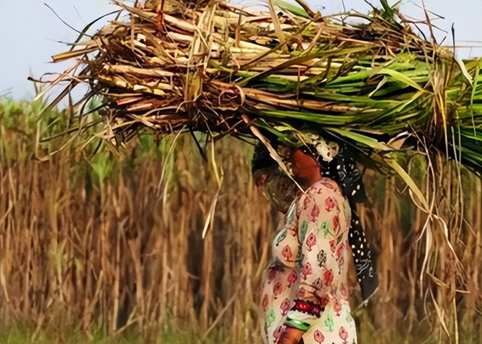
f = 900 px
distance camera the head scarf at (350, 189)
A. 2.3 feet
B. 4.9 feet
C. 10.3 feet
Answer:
C. 10.3 feet
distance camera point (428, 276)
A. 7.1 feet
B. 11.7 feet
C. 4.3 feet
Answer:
B. 11.7 feet
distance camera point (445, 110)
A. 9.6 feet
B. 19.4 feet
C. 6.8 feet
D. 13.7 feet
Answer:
A. 9.6 feet
